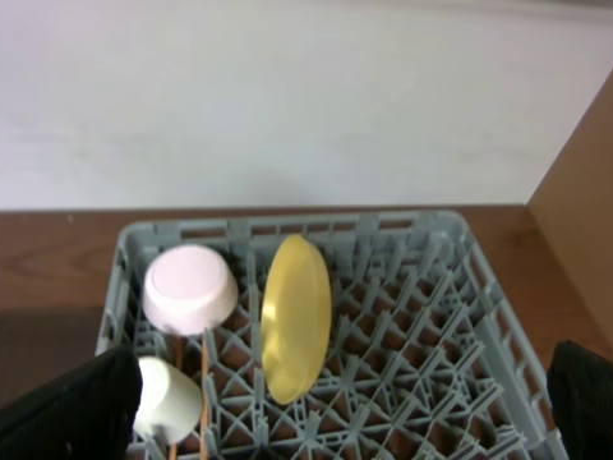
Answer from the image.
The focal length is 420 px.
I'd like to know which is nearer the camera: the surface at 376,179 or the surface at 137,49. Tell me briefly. the surface at 137,49
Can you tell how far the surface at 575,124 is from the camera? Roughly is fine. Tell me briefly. About 67 cm.
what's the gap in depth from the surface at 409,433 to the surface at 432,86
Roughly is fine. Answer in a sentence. My estimate is 11 cm.
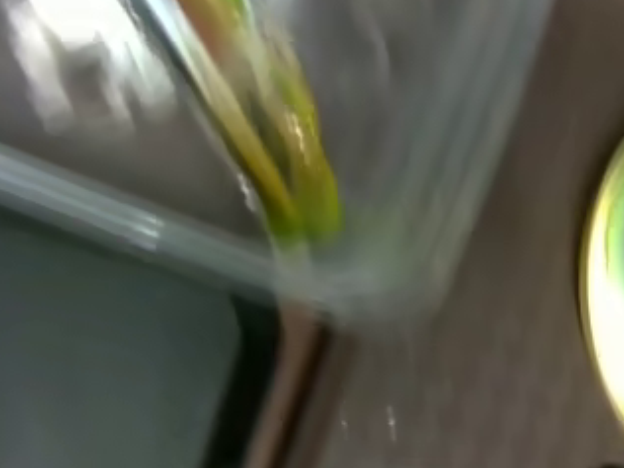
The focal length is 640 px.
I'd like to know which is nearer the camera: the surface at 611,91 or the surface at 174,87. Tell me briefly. the surface at 174,87
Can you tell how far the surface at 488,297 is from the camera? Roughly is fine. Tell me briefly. About 26 cm.
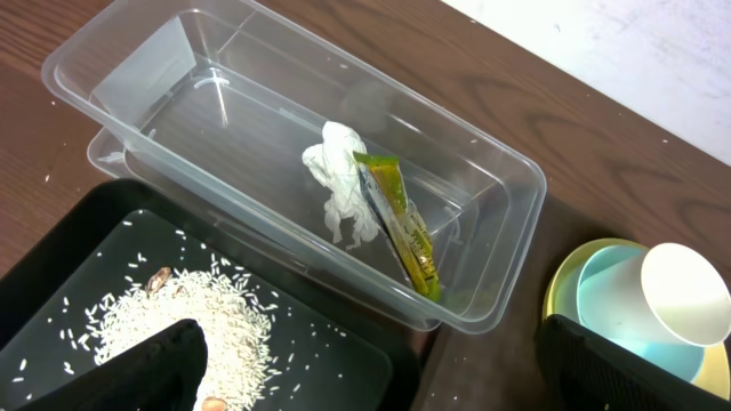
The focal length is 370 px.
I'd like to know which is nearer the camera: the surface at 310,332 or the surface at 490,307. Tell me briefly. the surface at 490,307
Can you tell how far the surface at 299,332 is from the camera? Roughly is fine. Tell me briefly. About 29 cm.
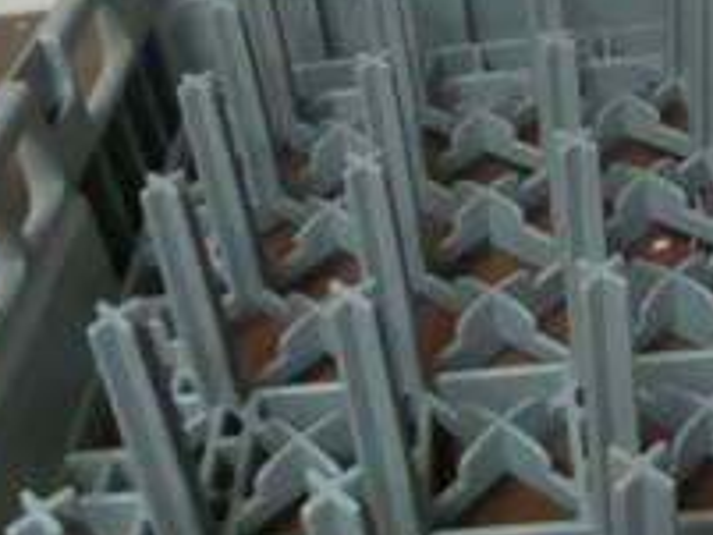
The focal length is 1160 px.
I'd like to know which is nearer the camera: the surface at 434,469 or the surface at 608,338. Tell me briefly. the surface at 608,338
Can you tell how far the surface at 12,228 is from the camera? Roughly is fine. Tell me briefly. About 33 cm.
